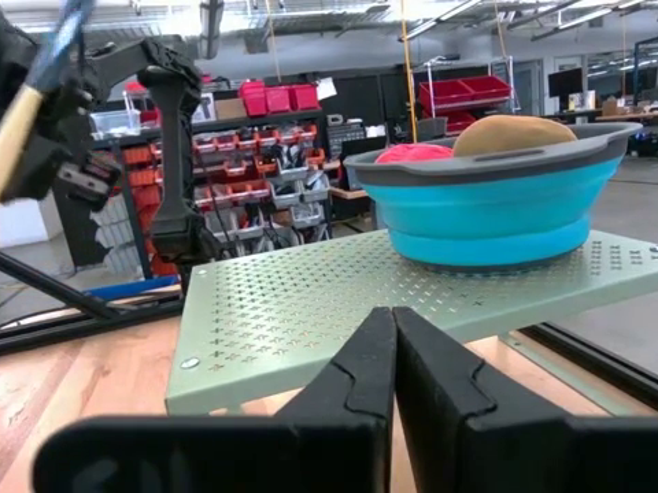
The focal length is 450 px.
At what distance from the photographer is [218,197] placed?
2.65m

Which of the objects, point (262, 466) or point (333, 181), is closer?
point (262, 466)

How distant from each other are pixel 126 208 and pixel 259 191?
92.0 centimetres

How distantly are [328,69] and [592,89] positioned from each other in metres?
3.16

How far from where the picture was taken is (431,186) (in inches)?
9.88

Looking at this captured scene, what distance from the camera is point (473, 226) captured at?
26.2 cm

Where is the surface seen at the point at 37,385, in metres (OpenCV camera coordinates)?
(-0.375, 0.179, 0.579)

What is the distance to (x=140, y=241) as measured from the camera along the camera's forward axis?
2937 millimetres

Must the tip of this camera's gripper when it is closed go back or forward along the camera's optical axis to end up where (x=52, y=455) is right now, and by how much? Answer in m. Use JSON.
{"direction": "back", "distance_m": 0.072}

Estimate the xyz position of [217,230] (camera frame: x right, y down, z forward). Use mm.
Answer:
(-668, -94, 2690)

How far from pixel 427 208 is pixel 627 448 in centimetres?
24.0

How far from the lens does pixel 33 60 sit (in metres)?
0.42

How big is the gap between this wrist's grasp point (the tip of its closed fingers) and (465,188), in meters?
0.15

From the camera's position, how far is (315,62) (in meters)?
5.09

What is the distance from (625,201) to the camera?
4552 mm

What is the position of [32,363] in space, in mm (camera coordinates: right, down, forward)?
(-429, 170, 651)

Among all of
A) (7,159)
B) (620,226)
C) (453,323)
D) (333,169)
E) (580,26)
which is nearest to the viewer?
(453,323)

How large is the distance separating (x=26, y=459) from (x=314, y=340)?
37.5 centimetres

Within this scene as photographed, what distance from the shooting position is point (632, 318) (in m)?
2.29

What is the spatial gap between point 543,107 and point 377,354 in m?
5.94

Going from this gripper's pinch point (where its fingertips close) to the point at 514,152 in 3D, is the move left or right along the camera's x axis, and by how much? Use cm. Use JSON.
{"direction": "right", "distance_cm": 8.1}

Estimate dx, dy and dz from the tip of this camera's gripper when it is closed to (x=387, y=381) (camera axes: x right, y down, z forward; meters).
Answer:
(-0.006, 0.001, -0.041)

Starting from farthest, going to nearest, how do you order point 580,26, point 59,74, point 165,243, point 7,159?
1. point 580,26
2. point 165,243
3. point 59,74
4. point 7,159

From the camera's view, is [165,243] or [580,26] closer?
[165,243]

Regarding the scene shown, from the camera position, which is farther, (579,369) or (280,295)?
(579,369)

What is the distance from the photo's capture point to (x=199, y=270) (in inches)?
15.84

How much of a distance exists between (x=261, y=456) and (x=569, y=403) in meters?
0.42
